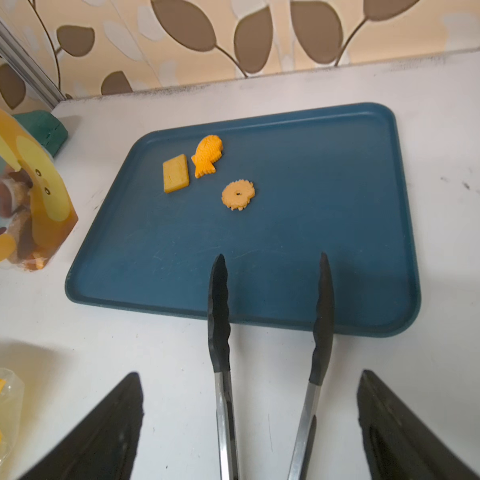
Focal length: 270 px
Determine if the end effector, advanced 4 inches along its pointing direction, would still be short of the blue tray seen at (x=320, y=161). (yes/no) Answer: yes
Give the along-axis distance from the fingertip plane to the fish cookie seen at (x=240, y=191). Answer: 256 millimeters or so.
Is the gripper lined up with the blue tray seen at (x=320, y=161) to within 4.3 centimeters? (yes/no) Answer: no
